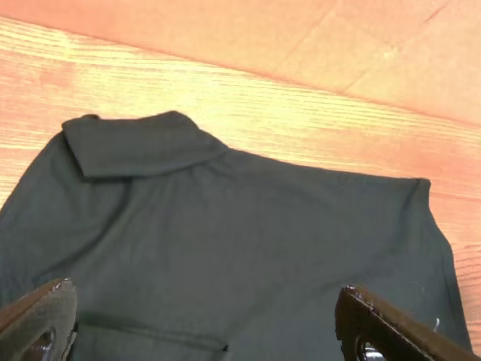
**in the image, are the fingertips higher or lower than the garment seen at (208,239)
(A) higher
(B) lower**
B

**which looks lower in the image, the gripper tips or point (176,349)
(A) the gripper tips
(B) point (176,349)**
B

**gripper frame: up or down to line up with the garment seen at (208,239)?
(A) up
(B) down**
B

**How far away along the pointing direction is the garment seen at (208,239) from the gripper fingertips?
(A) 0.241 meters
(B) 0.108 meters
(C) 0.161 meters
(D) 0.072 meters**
A

